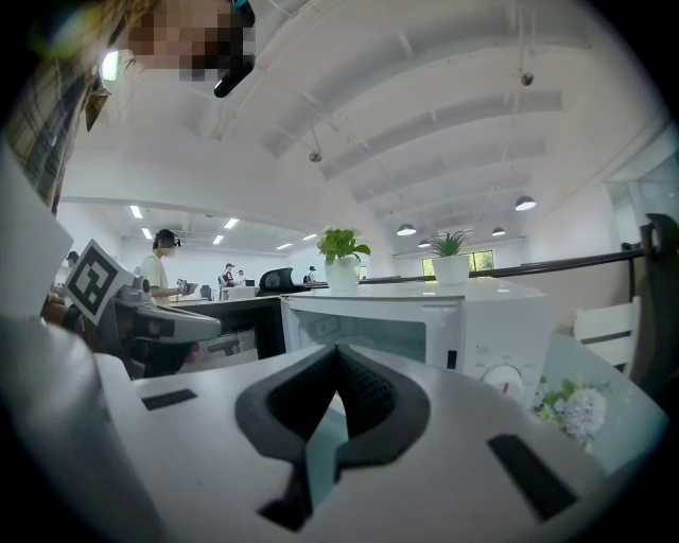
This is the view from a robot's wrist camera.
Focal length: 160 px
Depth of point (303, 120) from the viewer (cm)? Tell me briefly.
The distance from the camera to point (303, 120) is 196.1 cm.

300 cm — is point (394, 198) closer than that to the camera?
No.

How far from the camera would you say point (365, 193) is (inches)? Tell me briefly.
The z-distance from the camera to point (365, 193) is 169.8 in.

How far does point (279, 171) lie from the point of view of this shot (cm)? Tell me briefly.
In this image, the depth of point (279, 171) is roughly 295.8 cm.

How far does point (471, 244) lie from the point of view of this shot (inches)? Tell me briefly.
The distance between the lens and point (471, 244) is 200.1 in.

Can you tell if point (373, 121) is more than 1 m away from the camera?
Yes.

